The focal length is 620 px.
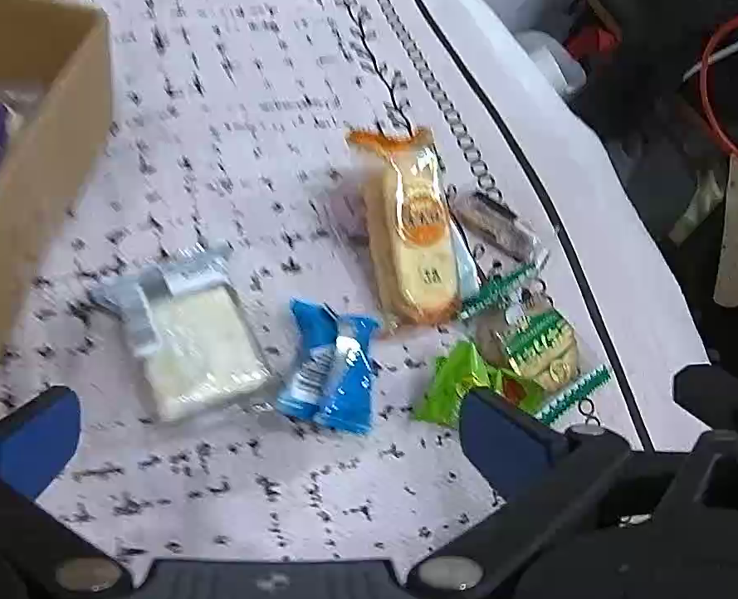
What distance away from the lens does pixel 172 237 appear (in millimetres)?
294

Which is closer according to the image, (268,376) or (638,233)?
(268,376)

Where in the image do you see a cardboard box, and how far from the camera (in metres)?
(10, 224), 0.205 metres

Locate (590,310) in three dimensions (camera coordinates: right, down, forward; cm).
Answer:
(12.8, 0.8, 34.3)

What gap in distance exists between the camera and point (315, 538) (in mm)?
246

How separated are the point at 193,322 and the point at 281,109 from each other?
0.162 m

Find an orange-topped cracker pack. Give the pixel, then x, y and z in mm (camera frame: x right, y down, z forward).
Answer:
(414, 232), at (21, -31, 287)

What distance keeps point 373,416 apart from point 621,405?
5.72 inches

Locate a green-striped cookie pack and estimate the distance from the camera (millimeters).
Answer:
(535, 348), 306 millimeters

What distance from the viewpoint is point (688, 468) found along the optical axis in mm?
83

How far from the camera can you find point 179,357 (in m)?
0.245

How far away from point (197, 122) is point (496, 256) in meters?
0.188

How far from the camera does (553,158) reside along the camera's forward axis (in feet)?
1.267

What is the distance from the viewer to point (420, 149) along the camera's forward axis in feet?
0.954

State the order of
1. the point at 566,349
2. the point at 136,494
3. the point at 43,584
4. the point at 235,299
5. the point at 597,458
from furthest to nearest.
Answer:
the point at 566,349
the point at 235,299
the point at 136,494
the point at 597,458
the point at 43,584

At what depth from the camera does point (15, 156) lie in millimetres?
193

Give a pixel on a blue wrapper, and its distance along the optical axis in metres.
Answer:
[340, 371], 0.257 metres

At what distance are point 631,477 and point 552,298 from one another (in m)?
0.262

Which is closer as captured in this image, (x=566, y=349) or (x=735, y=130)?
(x=566, y=349)

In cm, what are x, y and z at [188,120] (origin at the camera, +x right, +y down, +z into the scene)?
(-10.2, -10.2, 33.4)

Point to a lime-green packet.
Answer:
[460, 377]

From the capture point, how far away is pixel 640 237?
1.257 feet
